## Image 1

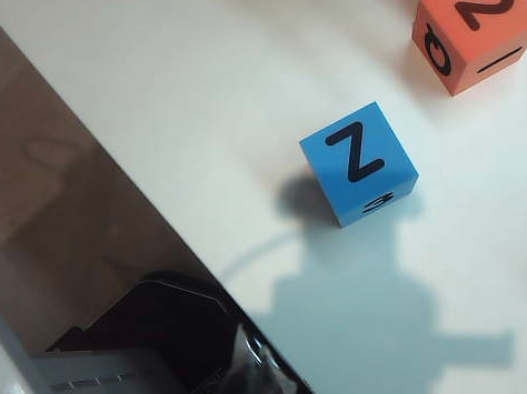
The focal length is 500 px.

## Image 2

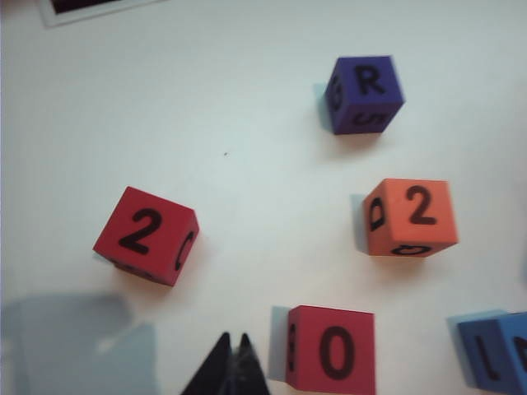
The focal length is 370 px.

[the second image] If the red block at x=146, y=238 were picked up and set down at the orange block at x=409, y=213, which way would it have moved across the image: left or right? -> right
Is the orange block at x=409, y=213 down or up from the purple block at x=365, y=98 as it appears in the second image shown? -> down
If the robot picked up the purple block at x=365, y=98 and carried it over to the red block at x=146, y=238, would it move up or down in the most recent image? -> down
